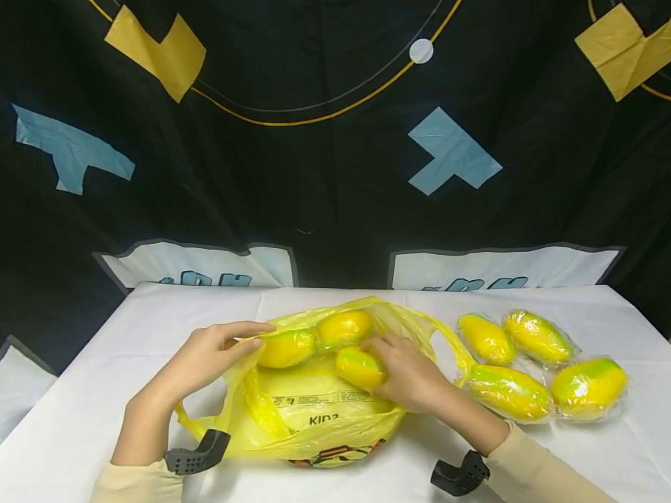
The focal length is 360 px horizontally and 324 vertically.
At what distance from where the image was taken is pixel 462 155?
508 mm

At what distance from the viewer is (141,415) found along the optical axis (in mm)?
349

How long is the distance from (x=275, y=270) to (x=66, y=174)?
366mm

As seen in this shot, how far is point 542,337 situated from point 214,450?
478 millimetres

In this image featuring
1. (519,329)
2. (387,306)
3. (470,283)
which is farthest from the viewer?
(470,283)

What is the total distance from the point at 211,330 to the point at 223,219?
0.238m

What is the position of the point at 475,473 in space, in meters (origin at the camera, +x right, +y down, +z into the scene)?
(0.143, 0.254, 0.366)

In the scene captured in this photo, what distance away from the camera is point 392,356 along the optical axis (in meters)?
0.444

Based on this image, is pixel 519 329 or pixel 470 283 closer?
pixel 519 329

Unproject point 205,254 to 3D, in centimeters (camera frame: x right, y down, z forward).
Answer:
(-24.3, 0.6, 68.4)

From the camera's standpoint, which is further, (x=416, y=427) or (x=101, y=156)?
(x=101, y=156)

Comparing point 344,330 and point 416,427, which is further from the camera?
point 344,330

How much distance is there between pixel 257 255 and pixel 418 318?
0.337 meters

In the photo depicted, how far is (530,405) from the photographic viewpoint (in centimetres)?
45.6

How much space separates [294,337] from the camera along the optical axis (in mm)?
523

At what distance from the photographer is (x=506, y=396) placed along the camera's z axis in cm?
46.2

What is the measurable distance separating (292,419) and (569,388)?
0.379m

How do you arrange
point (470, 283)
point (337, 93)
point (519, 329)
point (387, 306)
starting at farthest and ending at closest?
point (470, 283)
point (519, 329)
point (387, 306)
point (337, 93)

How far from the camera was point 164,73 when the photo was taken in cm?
48.4

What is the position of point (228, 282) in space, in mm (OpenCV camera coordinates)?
(-218, 72, 742)

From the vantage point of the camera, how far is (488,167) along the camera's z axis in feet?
1.749

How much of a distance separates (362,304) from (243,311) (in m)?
0.293

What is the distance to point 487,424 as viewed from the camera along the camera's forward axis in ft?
1.207
